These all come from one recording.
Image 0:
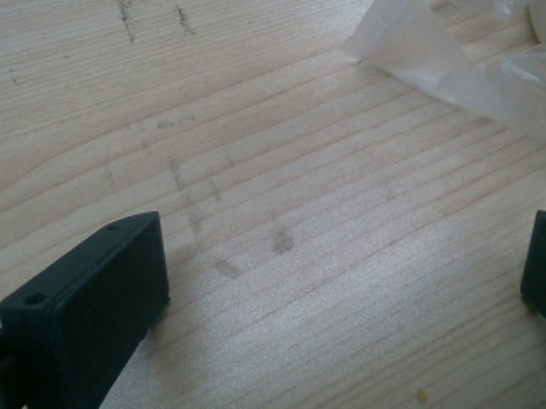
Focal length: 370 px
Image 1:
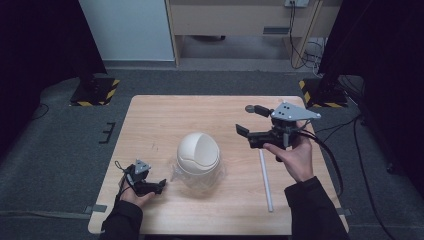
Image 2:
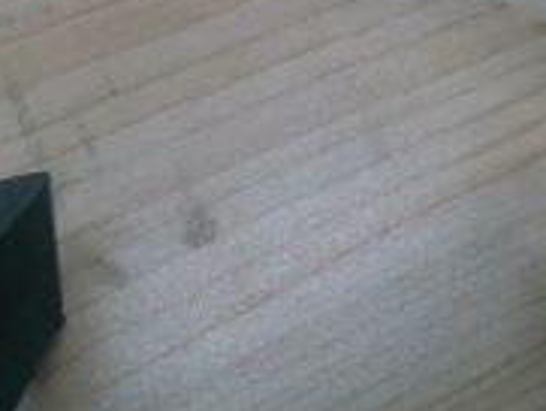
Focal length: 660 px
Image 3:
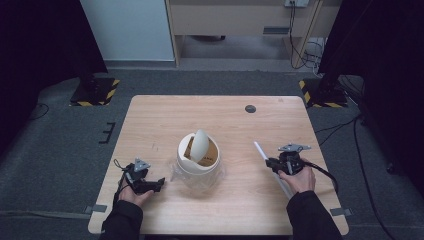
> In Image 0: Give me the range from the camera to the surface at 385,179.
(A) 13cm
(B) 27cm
A
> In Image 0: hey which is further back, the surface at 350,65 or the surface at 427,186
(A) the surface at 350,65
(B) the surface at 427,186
A
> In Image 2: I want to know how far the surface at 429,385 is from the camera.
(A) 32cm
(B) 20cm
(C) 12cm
C
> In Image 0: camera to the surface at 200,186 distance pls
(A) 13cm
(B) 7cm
A
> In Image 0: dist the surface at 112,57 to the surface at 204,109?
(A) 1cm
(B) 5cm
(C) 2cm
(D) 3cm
B
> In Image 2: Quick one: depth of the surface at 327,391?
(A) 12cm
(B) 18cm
A
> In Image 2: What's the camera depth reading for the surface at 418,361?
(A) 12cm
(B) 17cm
A
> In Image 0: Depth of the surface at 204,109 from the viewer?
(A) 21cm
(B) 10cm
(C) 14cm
C
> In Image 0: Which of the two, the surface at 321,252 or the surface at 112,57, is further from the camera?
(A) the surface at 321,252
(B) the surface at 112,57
B
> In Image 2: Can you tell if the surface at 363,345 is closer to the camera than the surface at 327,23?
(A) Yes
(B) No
A
